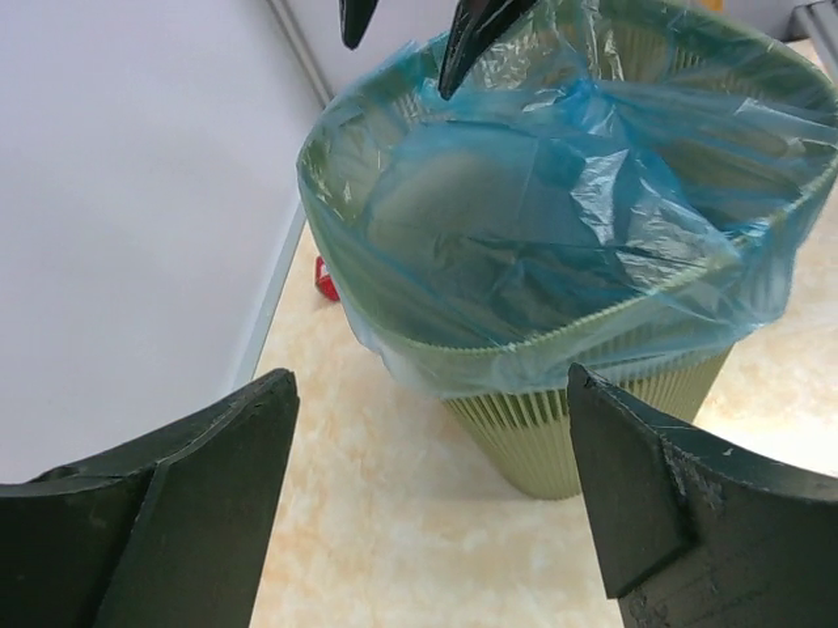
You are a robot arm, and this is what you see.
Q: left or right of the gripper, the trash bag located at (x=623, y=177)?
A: I'm going with right.
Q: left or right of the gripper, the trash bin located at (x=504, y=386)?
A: I'm going with right.
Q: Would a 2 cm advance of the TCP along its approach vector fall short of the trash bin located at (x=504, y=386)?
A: Yes
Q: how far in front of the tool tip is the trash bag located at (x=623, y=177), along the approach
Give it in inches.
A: The trash bag located at (x=623, y=177): 4.1 in.
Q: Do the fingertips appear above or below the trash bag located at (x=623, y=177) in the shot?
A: In the shot, the fingertips are below the trash bag located at (x=623, y=177).
